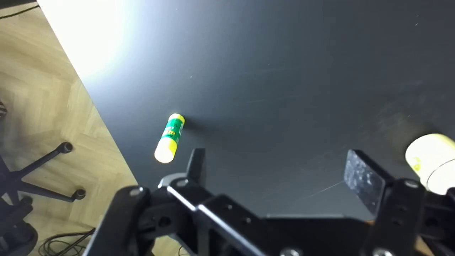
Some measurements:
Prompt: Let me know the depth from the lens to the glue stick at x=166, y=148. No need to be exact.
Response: Its depth is about 16 in.

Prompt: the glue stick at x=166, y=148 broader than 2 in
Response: no

